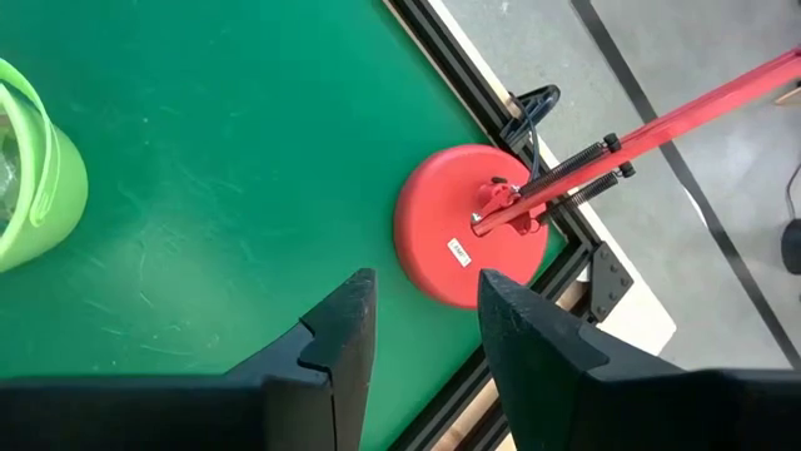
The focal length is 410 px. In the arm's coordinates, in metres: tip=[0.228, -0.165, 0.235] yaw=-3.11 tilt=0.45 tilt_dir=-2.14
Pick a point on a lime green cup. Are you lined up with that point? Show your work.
Lime green cup: at (54, 187)
Going straight down, the gripper lands at: (333, 248)
Offset right in the image ≈ -0.150 m
Offset up in the image ≈ 0.037 m
Image right, in the arm's axes = (cos(yaw), sin(yaw)) = (cos(-3.11), sin(-3.11)) = (-1.000, -0.032)
Image up, in the arm's axes = (-sin(yaw), cos(yaw)) = (0.032, -1.000)
Move = offset right × image right + offset up × image up = -0.150 × (-1.000, -0.032) + 0.037 × (0.032, -1.000) = (0.151, -0.032) m
Goal = tip + move = (0.228, -0.165) + (0.151, -0.032) = (0.379, -0.197) m
Length of the move = √(0.151² + (-0.032)²) = 0.154 m
Lined up (within 0.02 m)? 0.154 ≥ 0.02, so no
